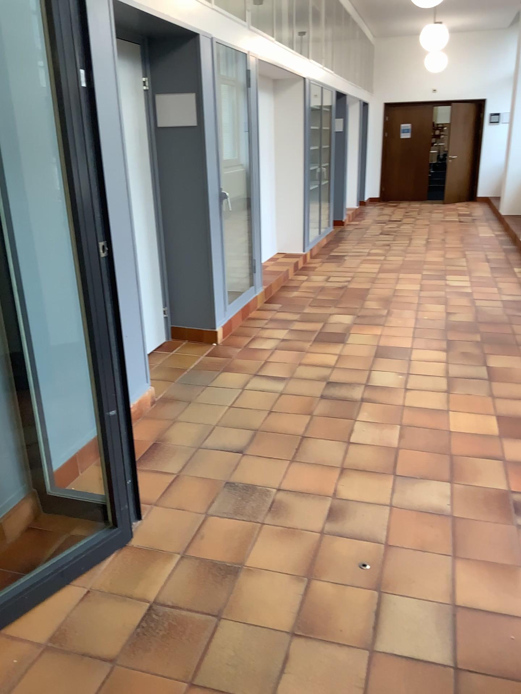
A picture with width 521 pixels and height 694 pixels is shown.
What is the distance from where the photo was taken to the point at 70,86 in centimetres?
175

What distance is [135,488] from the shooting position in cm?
257

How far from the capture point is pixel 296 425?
3186 millimetres

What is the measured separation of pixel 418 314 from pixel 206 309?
184cm

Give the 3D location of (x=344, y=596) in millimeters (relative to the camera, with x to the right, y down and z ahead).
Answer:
(293, 883, 1979)

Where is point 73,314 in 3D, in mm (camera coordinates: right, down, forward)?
(-861, -115, 2666)

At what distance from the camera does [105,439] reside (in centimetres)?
214

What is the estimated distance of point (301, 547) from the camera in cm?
223

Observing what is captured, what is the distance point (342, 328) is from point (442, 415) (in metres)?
1.57

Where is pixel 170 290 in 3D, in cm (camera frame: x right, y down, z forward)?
(-69, -38, 447)

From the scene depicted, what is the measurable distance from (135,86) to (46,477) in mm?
2780

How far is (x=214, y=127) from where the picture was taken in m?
4.11

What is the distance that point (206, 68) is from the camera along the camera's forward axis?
392 centimetres

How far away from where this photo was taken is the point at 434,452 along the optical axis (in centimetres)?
287

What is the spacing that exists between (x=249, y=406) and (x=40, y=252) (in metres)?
1.52

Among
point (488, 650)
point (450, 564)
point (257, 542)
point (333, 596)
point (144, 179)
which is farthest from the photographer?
point (144, 179)

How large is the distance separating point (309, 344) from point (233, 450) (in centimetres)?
162

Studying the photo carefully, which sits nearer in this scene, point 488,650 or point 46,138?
point 488,650

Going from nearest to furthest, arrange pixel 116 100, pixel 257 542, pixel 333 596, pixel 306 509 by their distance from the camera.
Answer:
pixel 333 596, pixel 257 542, pixel 306 509, pixel 116 100

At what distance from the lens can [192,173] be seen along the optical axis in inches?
163

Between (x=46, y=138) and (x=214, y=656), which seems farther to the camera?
(x=46, y=138)

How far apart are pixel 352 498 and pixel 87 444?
1.31 metres
